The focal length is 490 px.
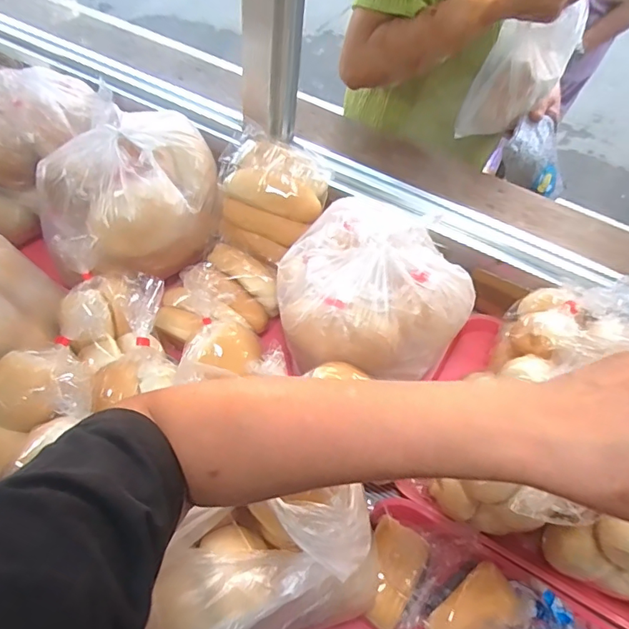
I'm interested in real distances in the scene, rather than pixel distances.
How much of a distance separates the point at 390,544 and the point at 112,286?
44.0cm

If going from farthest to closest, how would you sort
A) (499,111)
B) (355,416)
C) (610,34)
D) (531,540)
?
(610,34)
(499,111)
(531,540)
(355,416)

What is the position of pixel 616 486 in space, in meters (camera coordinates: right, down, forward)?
(0.132, 0.076, 0.221)

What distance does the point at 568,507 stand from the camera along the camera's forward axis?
41.8cm

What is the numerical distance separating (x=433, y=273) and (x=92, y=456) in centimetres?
43.0

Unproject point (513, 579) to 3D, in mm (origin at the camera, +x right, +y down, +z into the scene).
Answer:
(206, 277, 514)

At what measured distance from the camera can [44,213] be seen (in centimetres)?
64.4

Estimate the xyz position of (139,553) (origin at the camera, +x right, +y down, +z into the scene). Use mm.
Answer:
(-76, 104, 207)

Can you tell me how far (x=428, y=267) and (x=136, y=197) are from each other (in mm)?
368

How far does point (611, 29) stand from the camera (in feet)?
4.631

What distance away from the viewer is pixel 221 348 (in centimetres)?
52.6

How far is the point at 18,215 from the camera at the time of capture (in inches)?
29.11

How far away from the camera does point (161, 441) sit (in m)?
0.266

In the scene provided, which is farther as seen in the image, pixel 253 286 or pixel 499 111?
pixel 499 111

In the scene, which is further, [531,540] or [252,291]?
[252,291]

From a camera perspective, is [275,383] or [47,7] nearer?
[275,383]

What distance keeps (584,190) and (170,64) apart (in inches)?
83.10

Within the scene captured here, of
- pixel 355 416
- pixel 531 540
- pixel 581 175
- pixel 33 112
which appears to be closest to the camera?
pixel 355 416

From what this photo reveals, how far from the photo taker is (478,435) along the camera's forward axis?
0.785 feet

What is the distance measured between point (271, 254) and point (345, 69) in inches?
15.18

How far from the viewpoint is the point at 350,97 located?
1018mm

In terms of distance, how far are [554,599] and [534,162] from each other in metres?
0.722

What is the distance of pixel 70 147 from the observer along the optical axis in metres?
0.654
